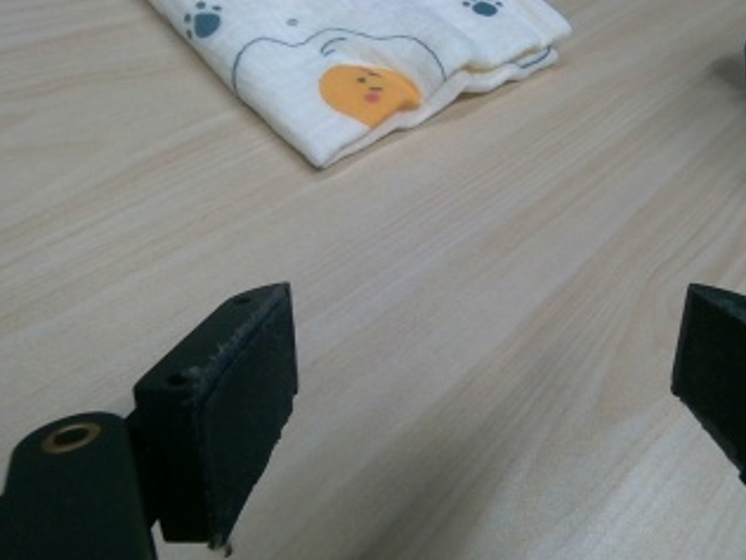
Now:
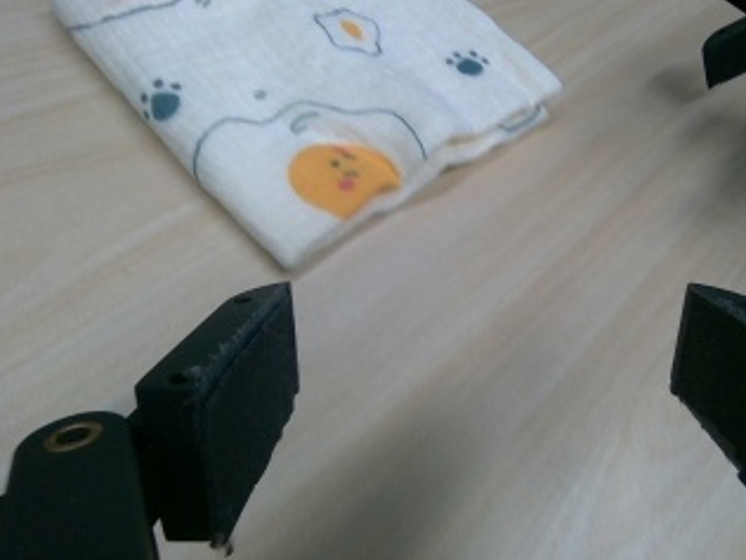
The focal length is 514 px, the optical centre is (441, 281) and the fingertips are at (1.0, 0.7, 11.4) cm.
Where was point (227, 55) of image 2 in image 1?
out of view
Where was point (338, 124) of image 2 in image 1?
[364, 48]
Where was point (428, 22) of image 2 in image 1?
out of view
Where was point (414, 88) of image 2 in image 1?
[434, 19]
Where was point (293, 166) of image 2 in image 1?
[324, 80]
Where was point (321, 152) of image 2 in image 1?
[348, 70]
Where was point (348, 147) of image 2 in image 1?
[373, 68]
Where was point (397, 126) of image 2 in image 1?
[419, 50]
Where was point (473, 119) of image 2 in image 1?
[488, 50]
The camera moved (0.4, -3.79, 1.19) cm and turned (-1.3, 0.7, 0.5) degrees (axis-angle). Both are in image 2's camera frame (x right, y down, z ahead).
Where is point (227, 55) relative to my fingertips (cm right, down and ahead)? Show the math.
Match in image 1: out of view, so can't triangulate
Depth ~ 18.6 cm
Right of the camera = (x - centre x) * depth / focal length = (227 - 441) * 18.6 / 514 = -7.7 cm
Down from the camera = (y - centre y) * depth / focal length = (55 - 281) * 18.6 / 514 = -8.2 cm
Offset = (right, down, depth) - fingertips = (-7.7, -8.2, 18.6) - (1.0, 0.7, 11.4) = (-8.7, -8.9, 7.2) cm
Is that point where the fingertips would close? no
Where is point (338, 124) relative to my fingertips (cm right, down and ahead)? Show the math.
Match in image 1: (364, 48)
Lens distortion: small
Without the rotation = (364, 48) rotated by (1.3, -0.7, -0.5) degrees = (355, 34)
Parallax in y = 34 - 124 = -90 px
Pixels from centre = 34 - 281 = -247 px
Depth = (focal length * move down - pixels from centre * move ahead) / parallax = (514 * (-3.79) - (-247) * 1.19) / (-90) = (-1948.06 - (-293.93)) / (-90) = -1654.13 / (-90) = 18.4 cm
Right of the camera = (x - centre x) * depth / focal length = (338 - 441) * 18.4 / 514 = -3.7 cm
Down from the camera = (y - centre y) * depth / focal length = (124 - 281) * 18.4 / 514 = -5.6 cm
Offset = (right, down, depth) - fingertips = (-3.7, -5.6, 18.4) - (1.0, 0.7, 11.4) = (-4.7, -6.3, 7.0) cm
Is that point where the fingertips would close? no
